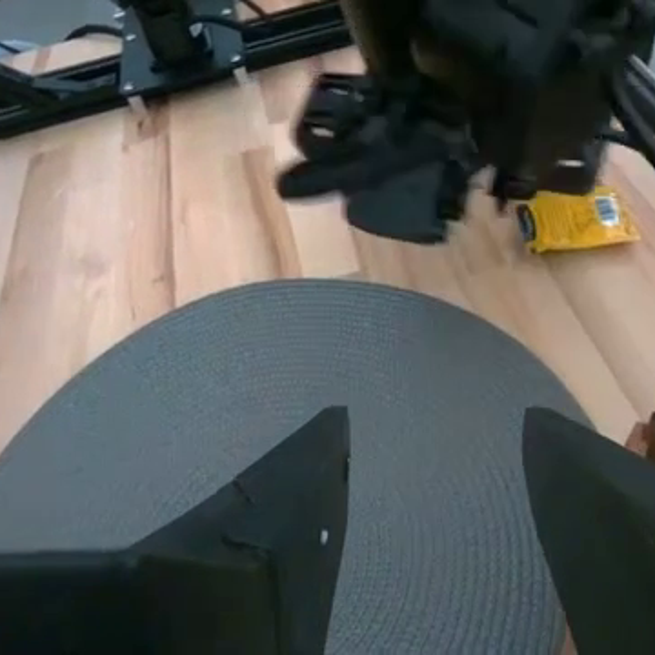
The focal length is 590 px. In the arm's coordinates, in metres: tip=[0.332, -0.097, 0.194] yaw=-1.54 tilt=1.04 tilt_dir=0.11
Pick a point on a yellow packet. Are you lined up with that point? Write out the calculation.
Yellow packet: pixel (566, 221)
Spot straight below the gripper: (470, 650)
Error right in the picture: about 0.088 m
Error up in the picture: about 0.259 m
Picture right, in the arm's axes = (cos(yaw), sin(yaw)) = (cos(-1.54), sin(-1.54)) = (0.031, -1.000)
Picture up, in the arm's axes = (-sin(yaw), cos(yaw)) = (1.000, 0.031)
Move = error right * picture right + error up * picture up = 0.088 * (0.031, -1.000) + 0.259 * (1.000, 0.031) = (0.262, -0.080) m
Goal = tip + move = (0.332, -0.097) + (0.262, -0.080) = (0.594, -0.177) m
Distance to move = sqrt(0.262^2 + (-0.080)^2) = 0.274 m
Lined up (within 0.02 m)? 0.274 >= 0.02, so no
